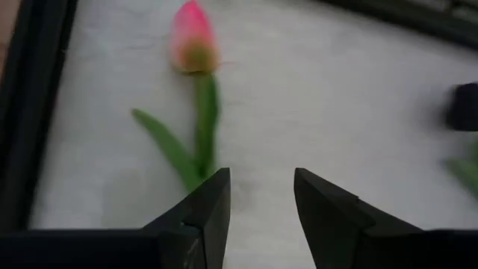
How far must you still advance to be level with the pink tulip bud near (191,33) in centimetres? Answer in JSON.

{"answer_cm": 7.6}

Which way should I jog the tool to line it up with the pink tulip bud near (191,33), left or right? Answer in JSON.

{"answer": "left"}

